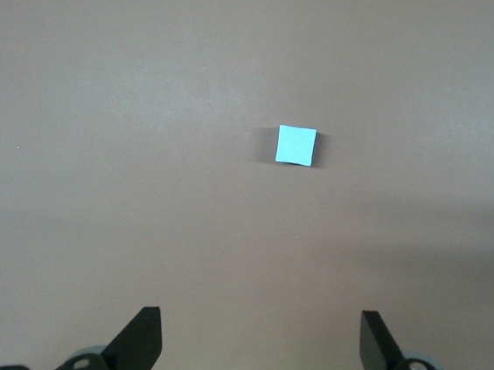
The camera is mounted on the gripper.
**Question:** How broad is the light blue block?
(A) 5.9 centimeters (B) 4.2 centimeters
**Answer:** A

